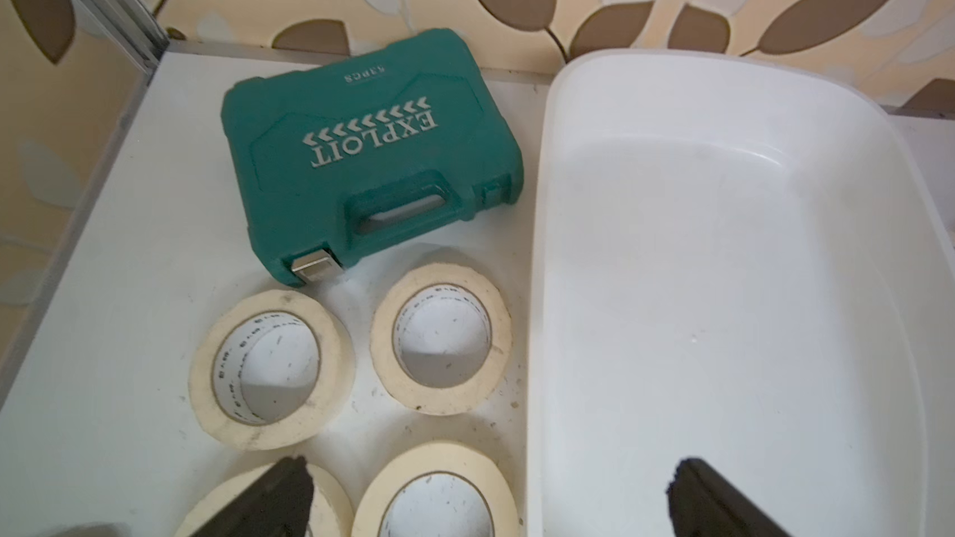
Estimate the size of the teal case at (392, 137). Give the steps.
True span ~ 23.7 cm
Opposite edges: (241, 194), (493, 100)
Apparent span = sqrt((493 - 241)**2 + (194 - 100)**2) = 269 px
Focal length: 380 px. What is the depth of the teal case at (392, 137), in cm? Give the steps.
Depth = focal length * true span / apparent span = 380 * 23.7 / 269 = 33.5 cm
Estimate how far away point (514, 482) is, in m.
0.30
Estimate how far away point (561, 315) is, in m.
0.35
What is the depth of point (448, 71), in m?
0.37
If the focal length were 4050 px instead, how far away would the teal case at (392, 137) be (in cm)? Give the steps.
Depth = focal length * true span / apparent span = 4050 * 23.7 / 269 = 356.8 cm
